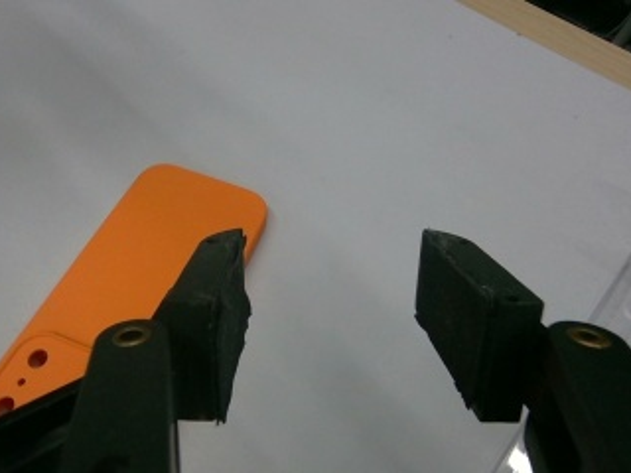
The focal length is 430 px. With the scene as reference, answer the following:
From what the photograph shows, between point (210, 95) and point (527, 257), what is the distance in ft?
0.718

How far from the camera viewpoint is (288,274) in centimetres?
21.7

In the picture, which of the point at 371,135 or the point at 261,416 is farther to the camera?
the point at 371,135

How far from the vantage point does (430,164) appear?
0.270 meters

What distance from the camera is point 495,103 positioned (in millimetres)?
309

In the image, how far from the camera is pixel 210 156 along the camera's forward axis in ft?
0.833

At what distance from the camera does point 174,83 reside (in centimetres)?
28.6

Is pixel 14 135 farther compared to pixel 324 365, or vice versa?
pixel 14 135

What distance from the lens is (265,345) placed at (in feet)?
0.644

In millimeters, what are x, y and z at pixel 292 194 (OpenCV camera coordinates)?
(-13, -24, 245)

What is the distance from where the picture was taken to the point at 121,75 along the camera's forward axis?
0.932 ft

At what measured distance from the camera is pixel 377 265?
0.226 metres

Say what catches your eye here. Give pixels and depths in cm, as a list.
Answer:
- case [144,270]: 19.8 cm

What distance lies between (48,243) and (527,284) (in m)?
0.249

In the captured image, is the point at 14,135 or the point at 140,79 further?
the point at 140,79

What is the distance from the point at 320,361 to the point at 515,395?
12.6 centimetres

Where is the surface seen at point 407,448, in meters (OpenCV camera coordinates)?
(0.038, 0.088, 0.180)

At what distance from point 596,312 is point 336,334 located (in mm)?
136
